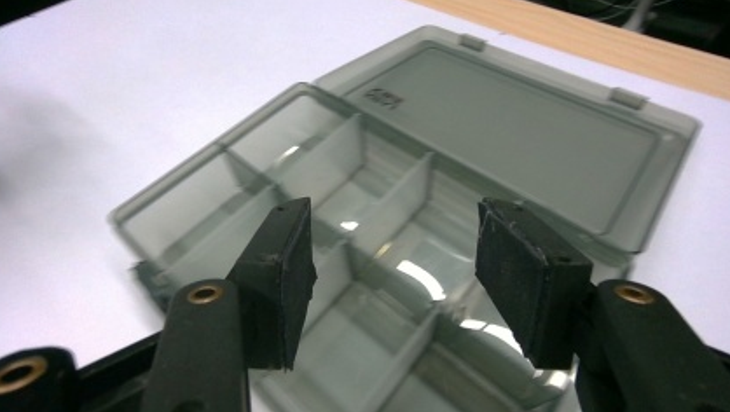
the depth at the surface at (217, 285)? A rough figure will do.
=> 7 centimetres
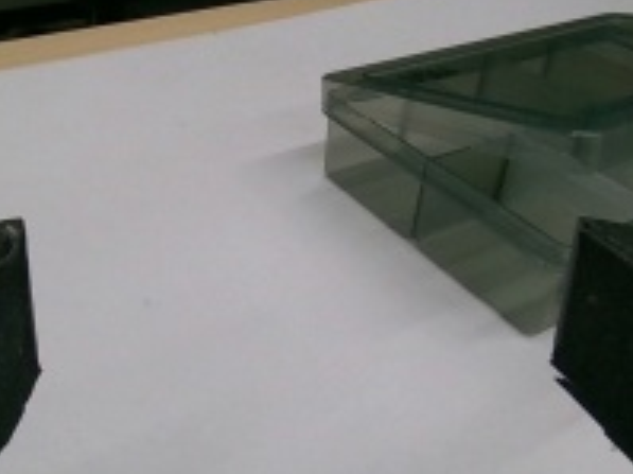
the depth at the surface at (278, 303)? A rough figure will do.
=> 25 centimetres
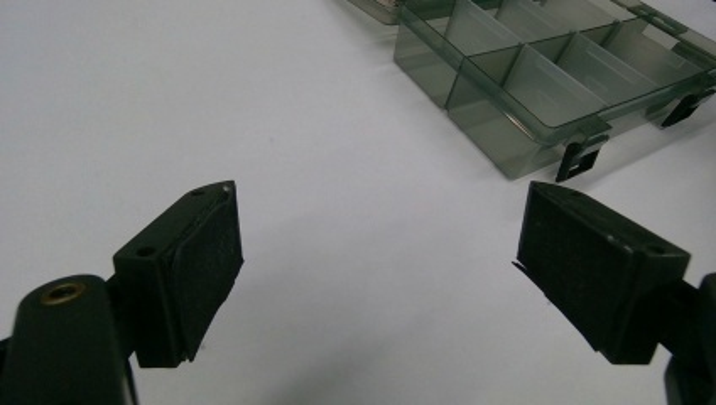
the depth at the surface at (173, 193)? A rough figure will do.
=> 18 centimetres
